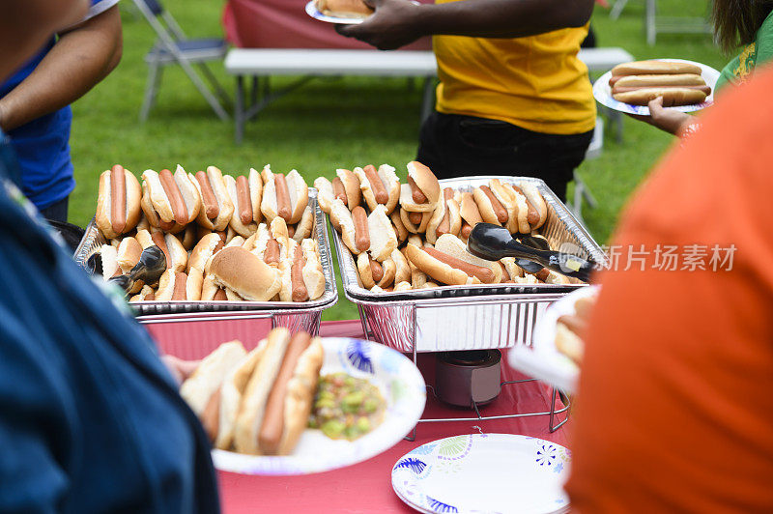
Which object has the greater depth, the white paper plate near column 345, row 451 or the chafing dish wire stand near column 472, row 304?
the chafing dish wire stand
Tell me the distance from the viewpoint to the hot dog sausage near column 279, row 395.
4.1ft
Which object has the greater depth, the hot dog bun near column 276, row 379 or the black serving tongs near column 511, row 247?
the black serving tongs
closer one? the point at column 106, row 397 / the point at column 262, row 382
the point at column 106, row 397
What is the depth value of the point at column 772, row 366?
2.9ft
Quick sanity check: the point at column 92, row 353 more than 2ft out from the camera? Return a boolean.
true
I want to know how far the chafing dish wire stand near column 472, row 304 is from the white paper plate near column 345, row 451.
1.4ft
